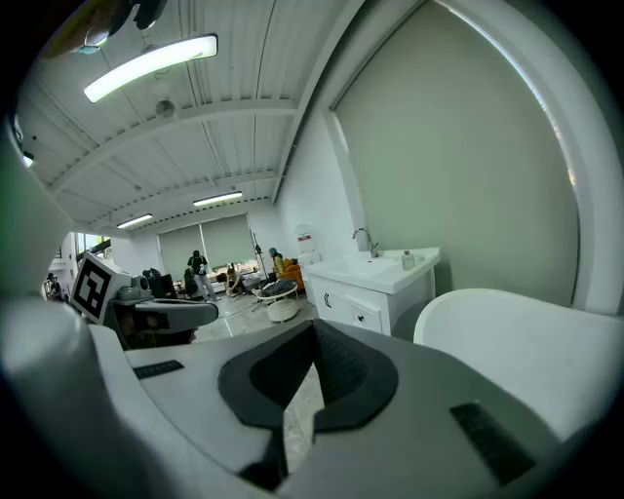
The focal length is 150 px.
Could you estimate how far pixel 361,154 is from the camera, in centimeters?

126.4 cm from the camera.

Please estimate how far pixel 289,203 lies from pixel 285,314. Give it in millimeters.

That's roughly 2512 mm.

